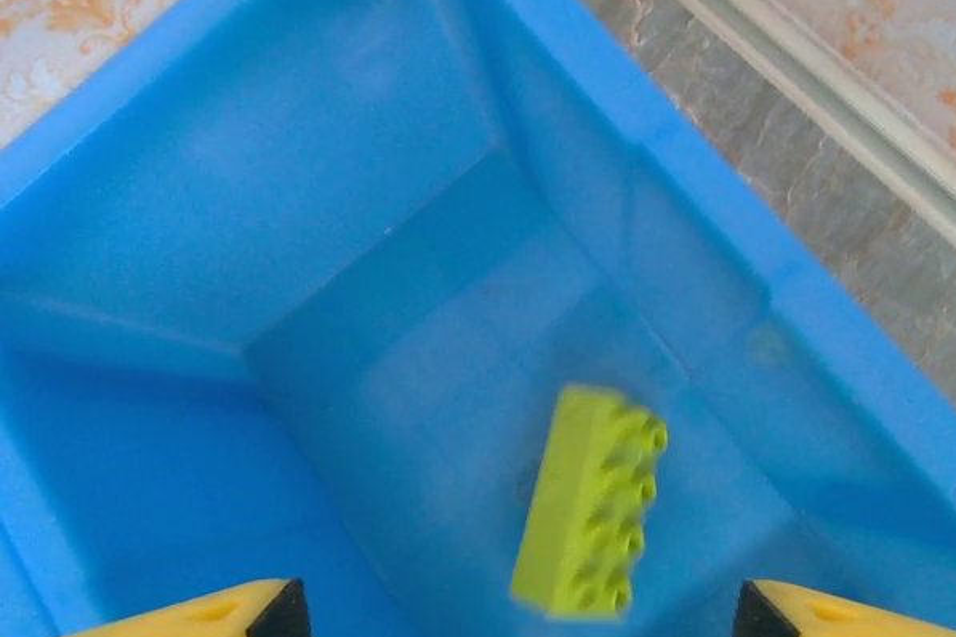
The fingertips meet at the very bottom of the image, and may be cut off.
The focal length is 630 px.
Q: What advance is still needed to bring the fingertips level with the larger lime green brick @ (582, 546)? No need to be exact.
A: It's 3 inches.
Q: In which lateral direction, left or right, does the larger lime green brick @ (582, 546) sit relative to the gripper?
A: right
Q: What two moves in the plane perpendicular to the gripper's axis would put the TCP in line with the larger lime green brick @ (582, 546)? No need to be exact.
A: Shift 1 inch right and 2 inches down.
